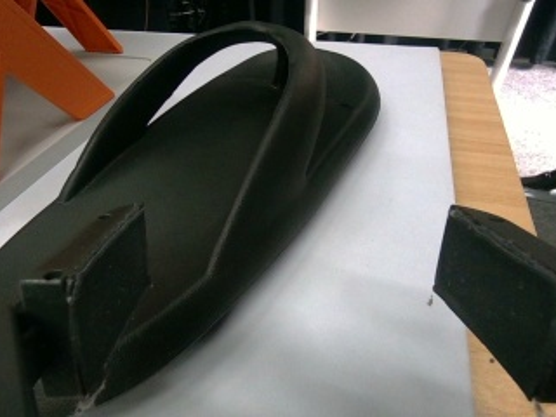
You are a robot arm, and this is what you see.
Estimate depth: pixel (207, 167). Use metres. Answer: Close to 0.180 m.
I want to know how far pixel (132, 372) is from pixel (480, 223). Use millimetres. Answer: Around 100 mm.
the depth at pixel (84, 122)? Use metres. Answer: Looks like 0.234 m.
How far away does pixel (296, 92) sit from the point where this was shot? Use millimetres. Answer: About 165 mm.
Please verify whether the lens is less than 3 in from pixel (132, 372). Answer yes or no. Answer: No
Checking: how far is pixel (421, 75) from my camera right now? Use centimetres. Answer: About 31.0 cm.
